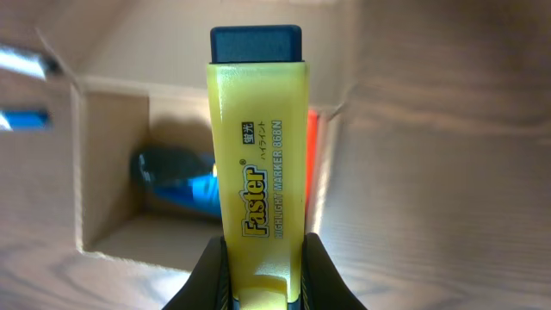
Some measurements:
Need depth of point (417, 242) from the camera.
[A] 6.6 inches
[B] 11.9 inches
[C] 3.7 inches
[B] 11.9 inches
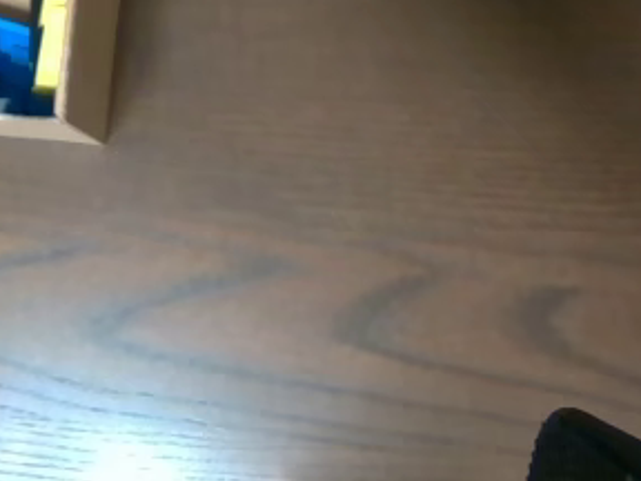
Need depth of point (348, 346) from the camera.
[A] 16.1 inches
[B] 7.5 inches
[A] 16.1 inches
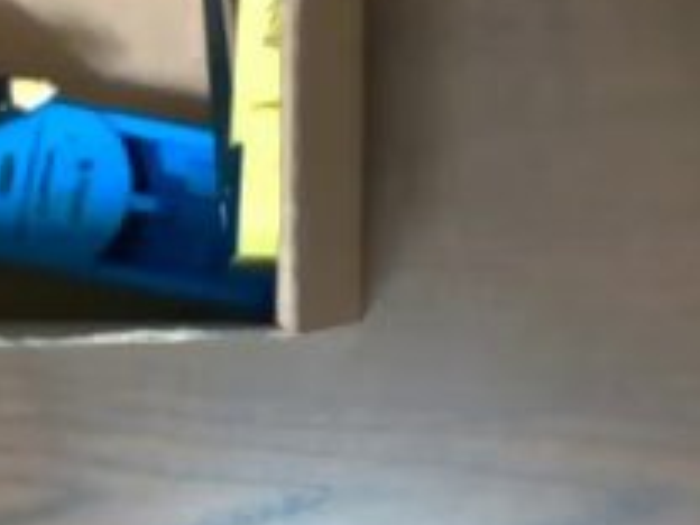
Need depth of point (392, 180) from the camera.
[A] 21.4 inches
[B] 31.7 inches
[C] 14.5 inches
[C] 14.5 inches
